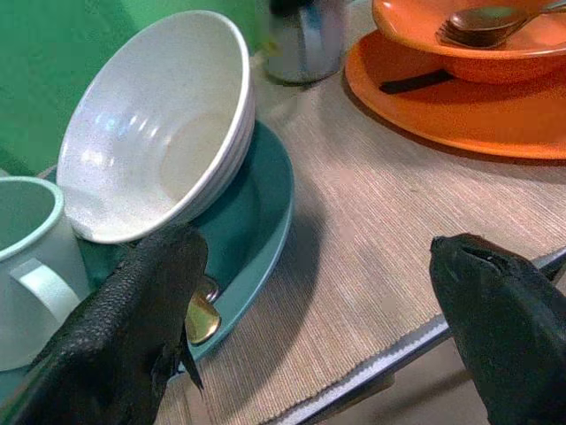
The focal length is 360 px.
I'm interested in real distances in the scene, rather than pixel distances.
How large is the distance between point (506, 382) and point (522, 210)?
143mm

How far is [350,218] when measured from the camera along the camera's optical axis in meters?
0.212

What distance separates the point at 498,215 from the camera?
18.5 centimetres

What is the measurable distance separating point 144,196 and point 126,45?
10.5 centimetres

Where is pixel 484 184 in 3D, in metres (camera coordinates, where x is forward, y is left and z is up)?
(0.199, -0.110, 0.015)

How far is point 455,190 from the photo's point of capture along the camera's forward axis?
0.202 m

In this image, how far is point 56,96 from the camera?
0.320 metres

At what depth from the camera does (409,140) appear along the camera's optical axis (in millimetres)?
234

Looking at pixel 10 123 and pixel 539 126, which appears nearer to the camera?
pixel 539 126

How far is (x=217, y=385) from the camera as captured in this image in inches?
6.99

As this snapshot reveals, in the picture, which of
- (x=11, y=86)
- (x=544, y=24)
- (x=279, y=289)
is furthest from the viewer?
(x=11, y=86)

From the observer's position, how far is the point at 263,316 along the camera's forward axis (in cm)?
19.2

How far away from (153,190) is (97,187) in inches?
1.37

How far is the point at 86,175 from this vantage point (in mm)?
238

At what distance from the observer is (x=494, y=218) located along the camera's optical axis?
18.5 centimetres

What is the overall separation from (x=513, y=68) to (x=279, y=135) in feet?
0.512

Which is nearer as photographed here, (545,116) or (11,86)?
(545,116)

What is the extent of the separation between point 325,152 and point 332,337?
12.8 centimetres

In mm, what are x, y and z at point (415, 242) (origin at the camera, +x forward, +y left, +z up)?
(191, -68, -16)

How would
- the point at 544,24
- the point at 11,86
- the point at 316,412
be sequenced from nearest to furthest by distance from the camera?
the point at 316,412 → the point at 544,24 → the point at 11,86

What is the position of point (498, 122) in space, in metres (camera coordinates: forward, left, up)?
(0.216, -0.128, 0.054)

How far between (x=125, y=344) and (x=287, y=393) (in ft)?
0.409

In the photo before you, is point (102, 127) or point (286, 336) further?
point (102, 127)
